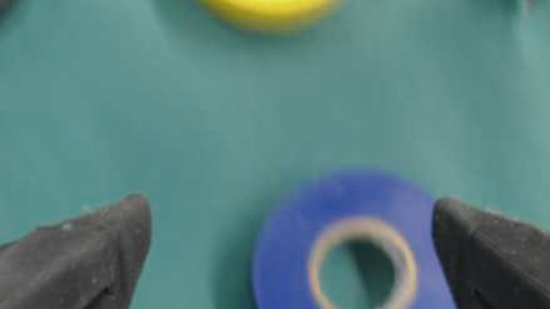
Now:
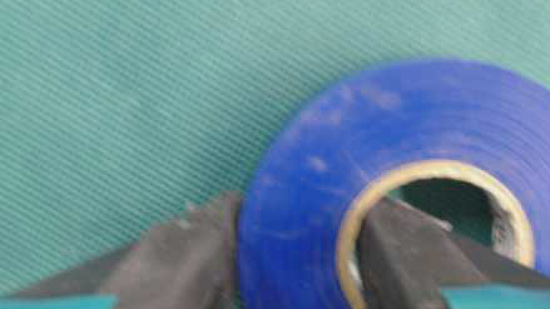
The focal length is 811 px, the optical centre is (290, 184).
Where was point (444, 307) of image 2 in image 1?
on the gripper
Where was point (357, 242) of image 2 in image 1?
moved
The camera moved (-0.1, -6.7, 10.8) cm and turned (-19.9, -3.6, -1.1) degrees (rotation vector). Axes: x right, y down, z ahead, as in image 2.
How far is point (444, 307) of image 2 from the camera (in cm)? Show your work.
Match in image 1: it moves with the camera, so can't triangulate
Depth by eye: about 9.6 cm
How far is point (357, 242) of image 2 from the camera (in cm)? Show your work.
Match in image 1: it moved, so can't triangulate
Depth by eye: about 15.0 cm
